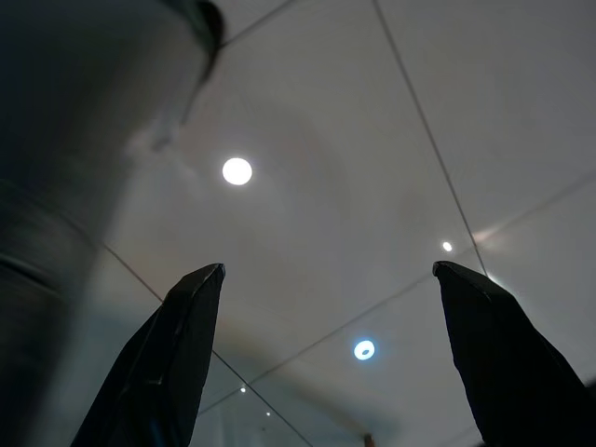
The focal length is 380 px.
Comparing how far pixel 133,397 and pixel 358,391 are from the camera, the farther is pixel 358,391.
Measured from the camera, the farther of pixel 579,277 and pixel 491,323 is pixel 579,277.
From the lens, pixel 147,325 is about 8.1 cm away.
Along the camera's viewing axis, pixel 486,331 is 8.3 cm out.
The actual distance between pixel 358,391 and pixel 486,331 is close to 87.9 cm.
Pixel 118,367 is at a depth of 7.3 cm.
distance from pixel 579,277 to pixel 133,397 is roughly 105.0 cm
